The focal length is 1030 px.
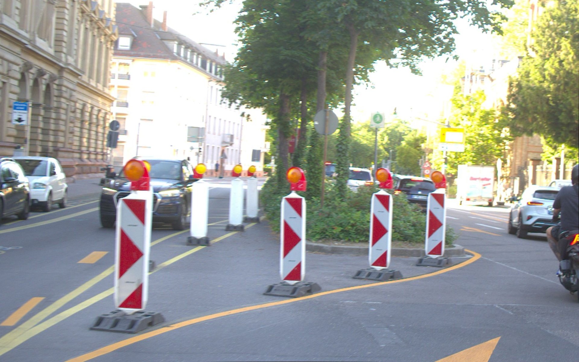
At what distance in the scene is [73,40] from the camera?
50006 mm

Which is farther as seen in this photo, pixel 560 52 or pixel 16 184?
pixel 560 52

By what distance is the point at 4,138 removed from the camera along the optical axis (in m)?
36.7

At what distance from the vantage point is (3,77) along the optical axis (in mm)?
35842

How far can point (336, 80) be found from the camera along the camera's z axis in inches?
1251

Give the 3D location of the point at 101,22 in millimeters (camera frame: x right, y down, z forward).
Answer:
(-11419, -9436, 63252)

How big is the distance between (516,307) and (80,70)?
41.8 m

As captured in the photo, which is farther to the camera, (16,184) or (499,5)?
(16,184)

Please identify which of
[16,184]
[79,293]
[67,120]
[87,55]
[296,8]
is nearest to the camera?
[79,293]

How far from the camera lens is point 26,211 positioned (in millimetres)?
23996

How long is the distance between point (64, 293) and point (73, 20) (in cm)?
3981

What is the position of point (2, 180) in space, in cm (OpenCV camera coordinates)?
(-619, 7, 2241)

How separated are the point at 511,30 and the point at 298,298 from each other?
1116cm

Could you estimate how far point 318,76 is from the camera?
3164 cm

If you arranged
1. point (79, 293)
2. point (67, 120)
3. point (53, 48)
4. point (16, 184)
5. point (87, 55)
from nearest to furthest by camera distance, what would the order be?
1. point (79, 293)
2. point (16, 184)
3. point (53, 48)
4. point (67, 120)
5. point (87, 55)

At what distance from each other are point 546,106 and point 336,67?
2629 cm

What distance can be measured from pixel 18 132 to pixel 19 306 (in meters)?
29.2

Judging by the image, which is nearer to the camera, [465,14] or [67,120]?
[465,14]

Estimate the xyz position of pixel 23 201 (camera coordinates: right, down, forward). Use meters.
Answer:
(-5.98, 0.55, 23.44)

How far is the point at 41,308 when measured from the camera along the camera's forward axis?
33.9 feet

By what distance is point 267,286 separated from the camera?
12777 mm

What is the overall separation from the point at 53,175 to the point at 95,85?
112ft

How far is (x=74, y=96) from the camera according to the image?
50.2 meters
